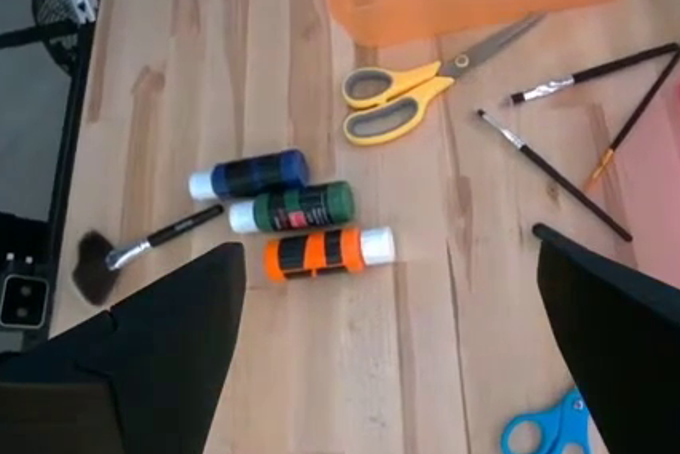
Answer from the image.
**Is the width of the cylindrical orange bottle small enough for fingers that open to 4.5 cm? Answer yes or no.**
yes

**Imagine sliding the cylindrical orange bottle near <351, 248> to where the blue scissors near <561, 422> is: how far left/right, up/down and forward/back does it go, by the camera's axes? In centimeters, please. Round it. Positive means right and down and forward.**
14, 11, -5

